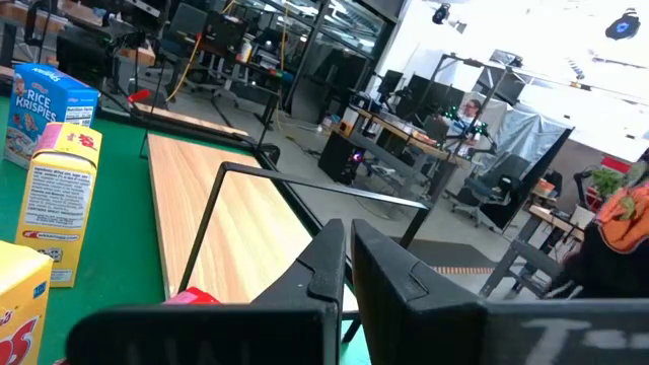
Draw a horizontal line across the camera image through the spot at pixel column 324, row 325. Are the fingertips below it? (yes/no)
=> No.
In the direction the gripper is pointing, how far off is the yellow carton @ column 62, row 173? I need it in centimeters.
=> That'd be 14.2 centimeters.
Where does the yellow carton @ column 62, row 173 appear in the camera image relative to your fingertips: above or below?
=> In the camera image, the yellow carton @ column 62, row 173 is above the fingertips.
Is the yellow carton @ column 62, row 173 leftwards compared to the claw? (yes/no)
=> yes
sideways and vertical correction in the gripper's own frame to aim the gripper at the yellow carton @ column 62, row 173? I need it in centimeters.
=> Move 21.2 centimeters left and 2.8 centimeters down.
